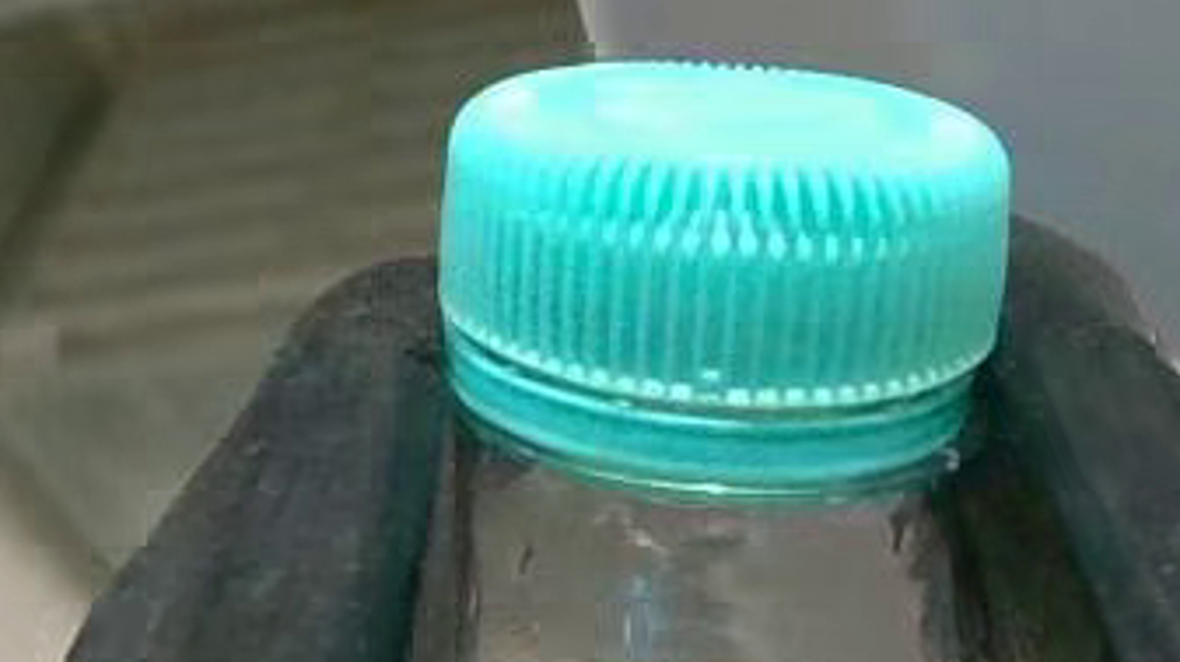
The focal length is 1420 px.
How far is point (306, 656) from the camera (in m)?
0.058
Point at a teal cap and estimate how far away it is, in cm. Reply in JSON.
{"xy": [723, 260], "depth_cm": 6.5}
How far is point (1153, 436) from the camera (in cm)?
6.7
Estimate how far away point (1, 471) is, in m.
0.680
